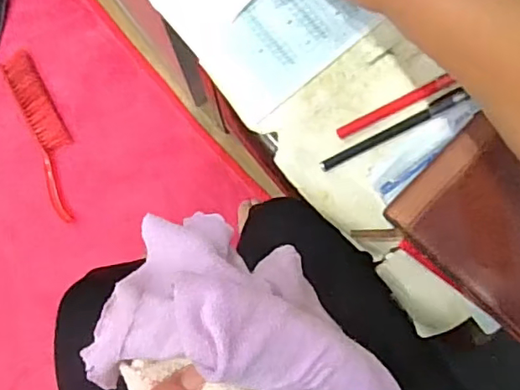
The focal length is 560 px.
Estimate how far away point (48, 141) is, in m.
1.051
